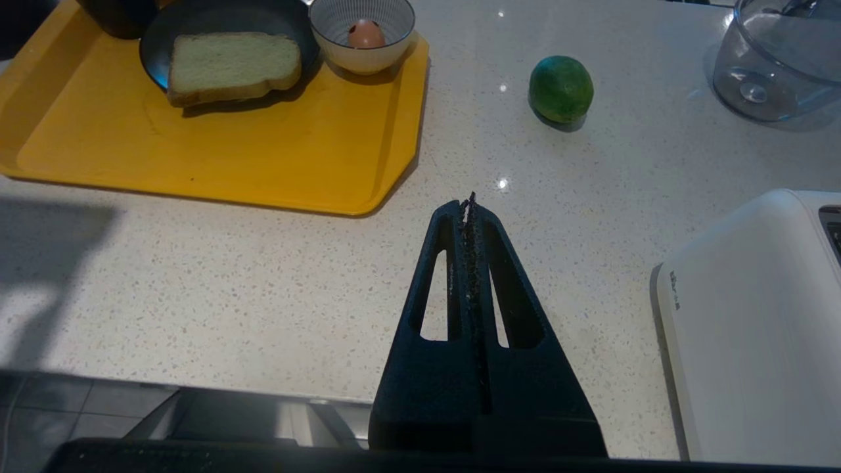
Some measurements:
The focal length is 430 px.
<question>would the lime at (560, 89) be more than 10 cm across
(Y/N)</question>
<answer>N.</answer>
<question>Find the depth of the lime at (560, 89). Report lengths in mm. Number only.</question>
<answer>442</answer>
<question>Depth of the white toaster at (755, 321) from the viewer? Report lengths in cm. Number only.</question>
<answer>27.2</answer>
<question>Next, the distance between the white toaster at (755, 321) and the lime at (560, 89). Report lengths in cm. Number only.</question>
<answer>27.8</answer>
